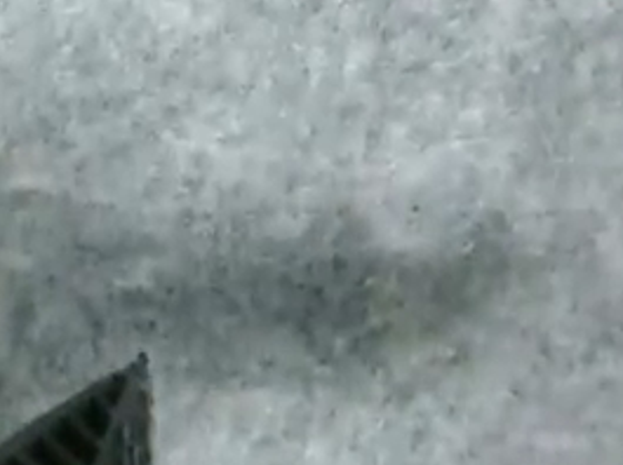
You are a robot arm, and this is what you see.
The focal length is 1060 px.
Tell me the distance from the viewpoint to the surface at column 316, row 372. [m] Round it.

0.15 meters.

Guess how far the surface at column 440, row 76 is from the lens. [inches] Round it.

6 inches.

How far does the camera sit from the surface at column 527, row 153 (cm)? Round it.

16 centimeters.

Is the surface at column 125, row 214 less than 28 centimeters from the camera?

Yes.

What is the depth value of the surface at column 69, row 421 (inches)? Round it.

5 inches.

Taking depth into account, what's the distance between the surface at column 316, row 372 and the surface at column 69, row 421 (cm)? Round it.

4 centimeters.

